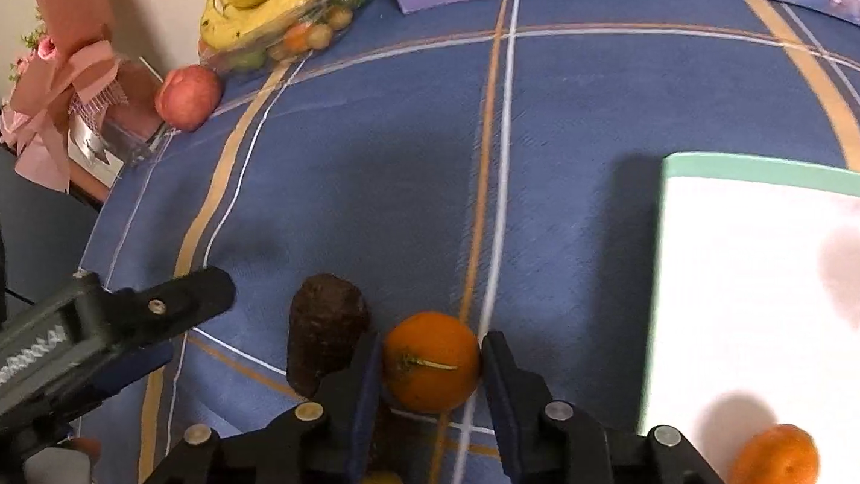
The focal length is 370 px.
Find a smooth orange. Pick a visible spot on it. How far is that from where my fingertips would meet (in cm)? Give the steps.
Where the fingertips would meet: at (431, 349), depth ≈ 12.9 cm
Smooth orange: at (431, 353), depth ≈ 11.5 cm
Ahead = object depth - fingertip depth = 11.5 - 12.9 = -1.4 cm
Right of the fingertips ≈ 0.0 cm
Down from the fingertips ≈ -0.3 cm
Total distance = sqrt(ahead^2 + right^2 + down^2) = sqrt((-1.4)^2 + 0.0^2 + (-0.3)^2) = 1.4 cm
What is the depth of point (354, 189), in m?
0.200
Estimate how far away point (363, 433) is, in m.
0.078
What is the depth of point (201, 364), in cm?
19.6
